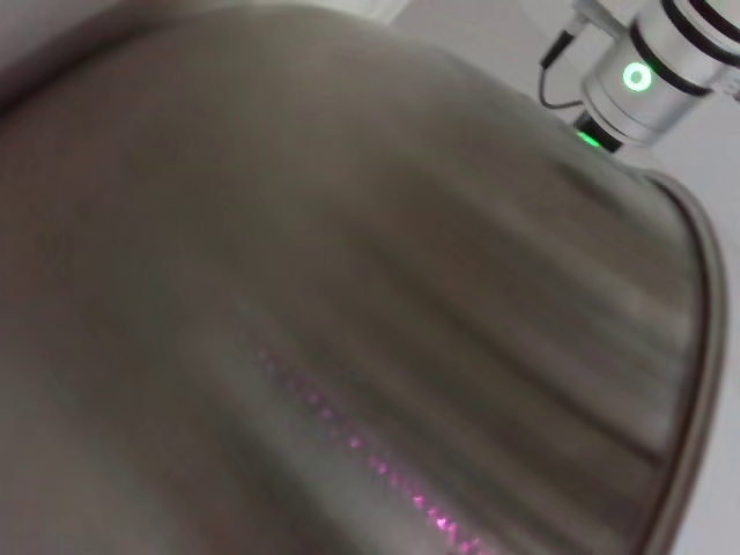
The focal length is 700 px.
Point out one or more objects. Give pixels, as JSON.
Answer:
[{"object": "bowl", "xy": [348, 301]}]

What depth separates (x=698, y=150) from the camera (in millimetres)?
555
